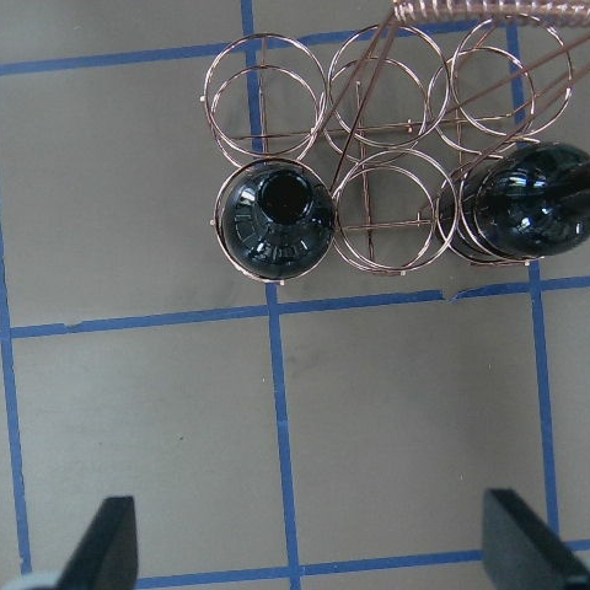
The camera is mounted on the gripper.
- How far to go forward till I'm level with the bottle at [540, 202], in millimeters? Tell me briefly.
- The approach depth from the fingertips to the bottle at [540, 202] is about 187mm.
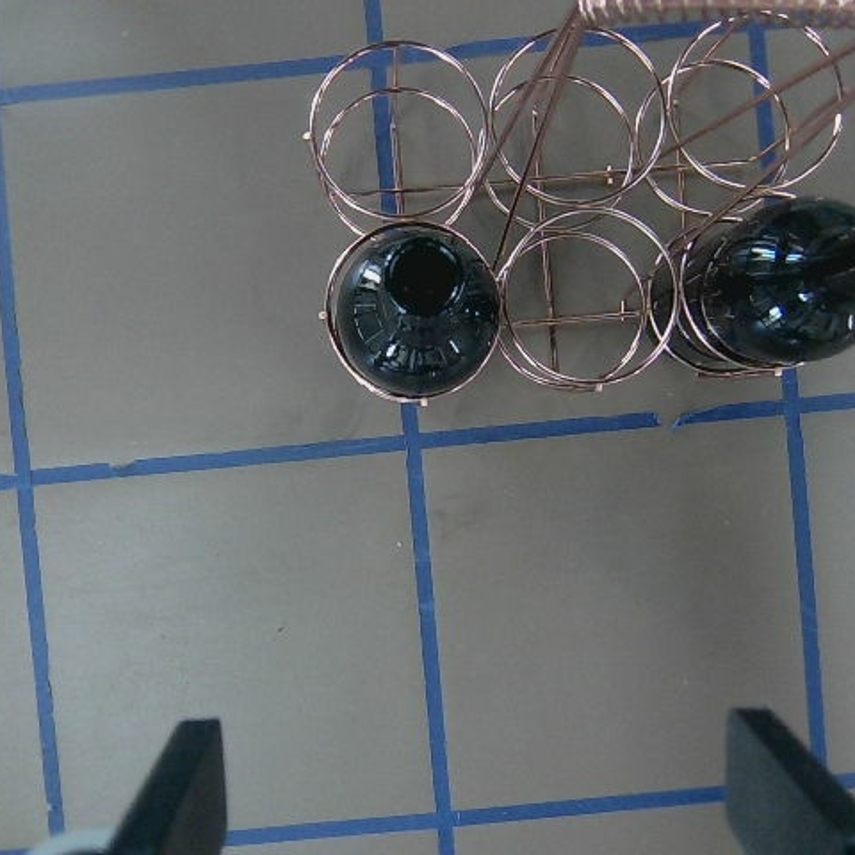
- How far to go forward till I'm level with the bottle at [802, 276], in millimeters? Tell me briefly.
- The approach depth from the fingertips to the bottle at [802, 276] is about 183mm.
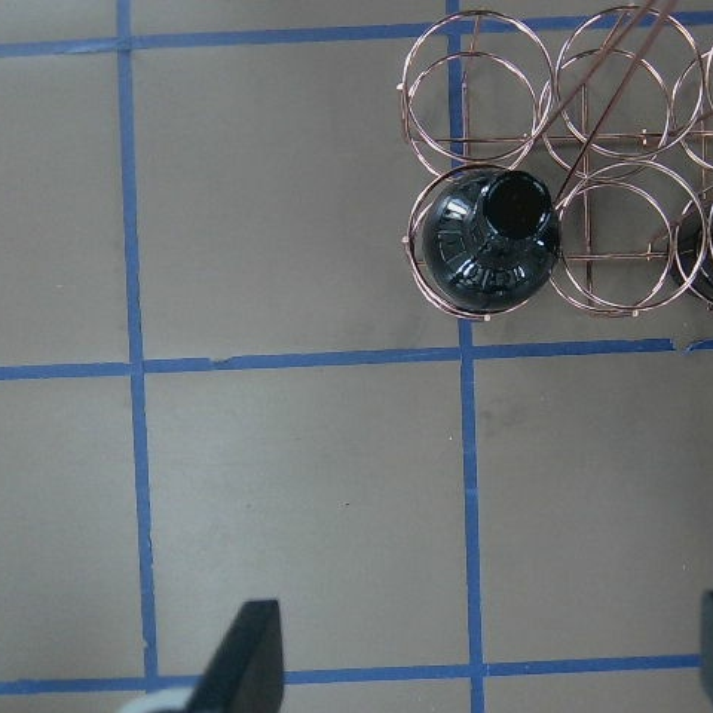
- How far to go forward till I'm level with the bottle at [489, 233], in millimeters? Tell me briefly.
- The approach depth from the fingertips to the bottle at [489, 233] is about 108mm.
